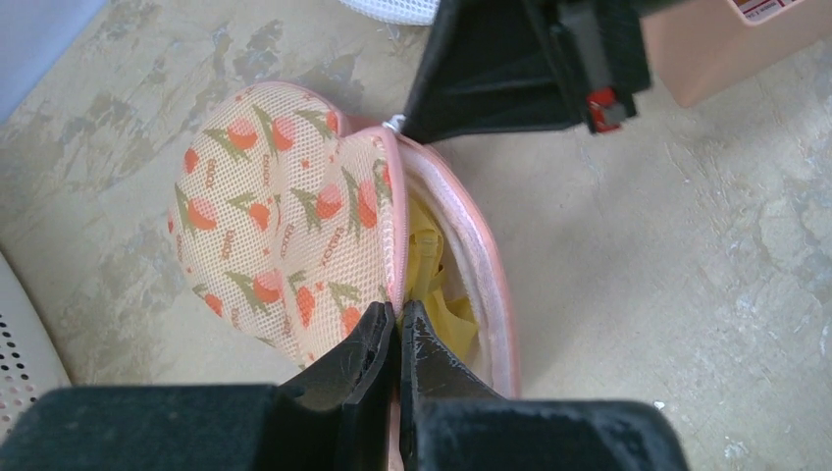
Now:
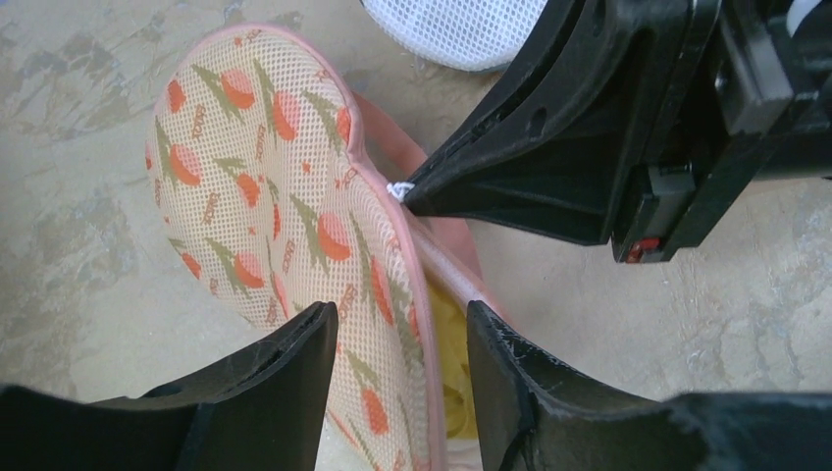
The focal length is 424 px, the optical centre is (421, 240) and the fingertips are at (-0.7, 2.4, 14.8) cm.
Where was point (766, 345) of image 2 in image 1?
[812, 220]
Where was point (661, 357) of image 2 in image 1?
[699, 256]
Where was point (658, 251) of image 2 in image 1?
[617, 103]
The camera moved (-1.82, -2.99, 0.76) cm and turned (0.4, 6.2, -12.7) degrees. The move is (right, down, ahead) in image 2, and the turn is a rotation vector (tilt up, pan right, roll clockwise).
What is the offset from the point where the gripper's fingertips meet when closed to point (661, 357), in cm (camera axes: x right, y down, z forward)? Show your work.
In image 1: (699, 256)
Lens distortion: small
Without the rotation = (699, 256) rotated by (-0.4, -6.2, 12.7) degrees = (628, 310)
Shift in y = 310 − 357 = -47 px
Pixels from centre = 310 − 240 = 70 px
Depth = (focal length × move down − pixels from centre × move ahead) / shift = (424 × (-2.99) − 70 × 0.76) / (-47) = (-1267.76 − 53.2) / (-47) = -1320.96 / (-47) = 28.1 cm
Right of the camera ≈ 16.1 cm
Down from the camera ≈ 7.9 cm
From the fingertips = (right, down, depth) − fingertips = (16.1, 7.9, 28.1) − (-0.7, 2.4, 14.8) = (16.8, 5.5, 13.3) cm
Between the fingers? no
